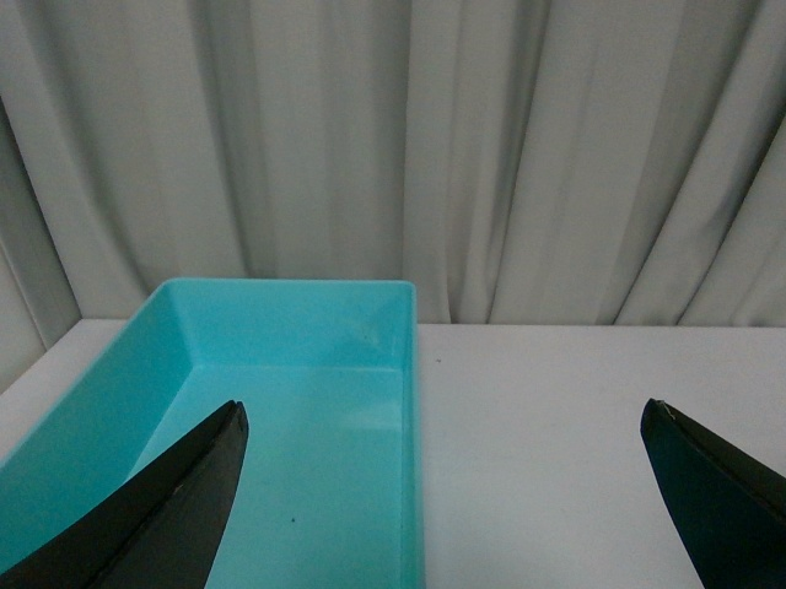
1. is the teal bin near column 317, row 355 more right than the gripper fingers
no
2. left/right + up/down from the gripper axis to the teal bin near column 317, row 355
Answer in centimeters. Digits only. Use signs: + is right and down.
[-8.4, 22.5]
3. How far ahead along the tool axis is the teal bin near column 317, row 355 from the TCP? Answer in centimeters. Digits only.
32.5
